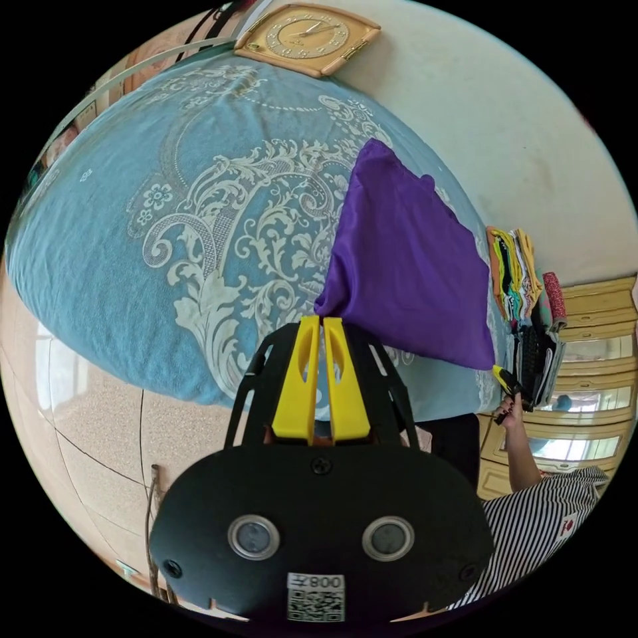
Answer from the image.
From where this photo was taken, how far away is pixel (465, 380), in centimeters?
Around 43.2 centimeters.
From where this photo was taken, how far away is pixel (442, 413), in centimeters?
Around 36.7 centimeters.
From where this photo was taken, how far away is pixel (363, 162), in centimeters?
Around 27.8 centimeters.
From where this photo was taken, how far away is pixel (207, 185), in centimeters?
Around 17.3 centimeters.
